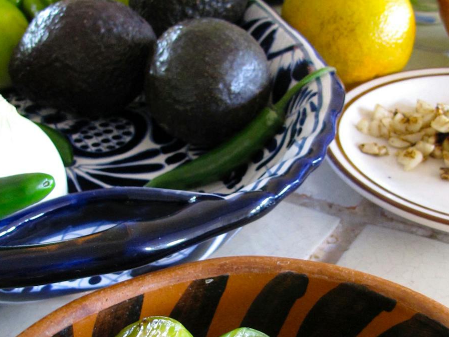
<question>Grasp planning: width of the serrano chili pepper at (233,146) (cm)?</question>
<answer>1.5 cm.</answer>
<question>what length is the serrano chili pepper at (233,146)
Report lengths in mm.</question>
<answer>116 mm.</answer>
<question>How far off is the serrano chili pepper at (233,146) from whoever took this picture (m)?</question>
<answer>0.514 m.</answer>
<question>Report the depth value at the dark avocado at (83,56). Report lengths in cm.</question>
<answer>53.6 cm.</answer>
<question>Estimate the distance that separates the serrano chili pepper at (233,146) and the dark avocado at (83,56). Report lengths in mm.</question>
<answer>101 mm.</answer>
